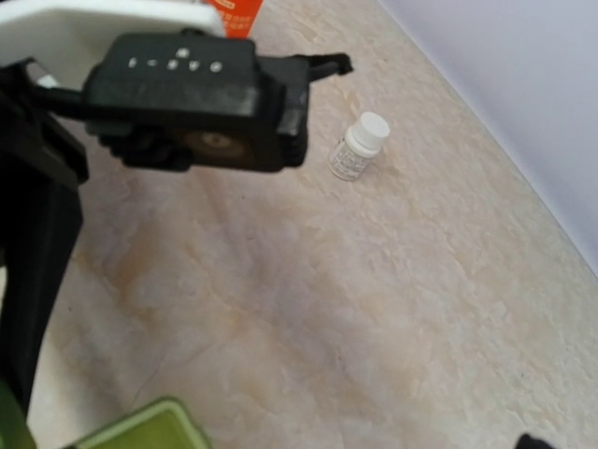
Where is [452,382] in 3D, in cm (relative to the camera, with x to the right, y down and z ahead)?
(12.6, 12.5, 35.8)

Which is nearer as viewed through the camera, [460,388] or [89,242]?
[89,242]

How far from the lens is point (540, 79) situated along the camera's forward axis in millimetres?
562

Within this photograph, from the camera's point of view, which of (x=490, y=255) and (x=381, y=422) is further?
(x=490, y=255)

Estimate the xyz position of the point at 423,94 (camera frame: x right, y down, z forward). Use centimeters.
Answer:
(16.3, -16.4, 57.9)

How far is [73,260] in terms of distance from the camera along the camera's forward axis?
0.285 meters

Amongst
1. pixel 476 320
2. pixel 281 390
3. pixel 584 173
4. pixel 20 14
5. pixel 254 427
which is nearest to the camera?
pixel 20 14

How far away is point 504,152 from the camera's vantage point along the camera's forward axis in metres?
0.591

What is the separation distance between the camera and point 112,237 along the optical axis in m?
0.306

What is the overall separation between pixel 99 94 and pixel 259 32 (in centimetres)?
44.0

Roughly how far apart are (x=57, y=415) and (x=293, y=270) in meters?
0.189

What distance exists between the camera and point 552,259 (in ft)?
1.675

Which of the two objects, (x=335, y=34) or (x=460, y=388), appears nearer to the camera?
(x=460, y=388)

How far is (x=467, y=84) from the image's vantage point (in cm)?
64.5

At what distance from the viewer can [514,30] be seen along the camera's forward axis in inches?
22.43

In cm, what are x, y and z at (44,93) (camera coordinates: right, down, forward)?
(-6.9, -3.6, 12.0)

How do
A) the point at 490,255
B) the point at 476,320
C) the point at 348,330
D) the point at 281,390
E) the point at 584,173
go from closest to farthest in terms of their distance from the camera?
the point at 281,390 < the point at 348,330 < the point at 476,320 < the point at 490,255 < the point at 584,173

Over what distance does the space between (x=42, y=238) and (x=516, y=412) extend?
389 millimetres

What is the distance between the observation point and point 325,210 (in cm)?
40.0

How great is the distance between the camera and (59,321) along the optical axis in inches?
10.33

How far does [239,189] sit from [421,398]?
213 mm

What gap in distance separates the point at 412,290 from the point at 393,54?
35.2cm

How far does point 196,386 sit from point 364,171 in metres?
0.259
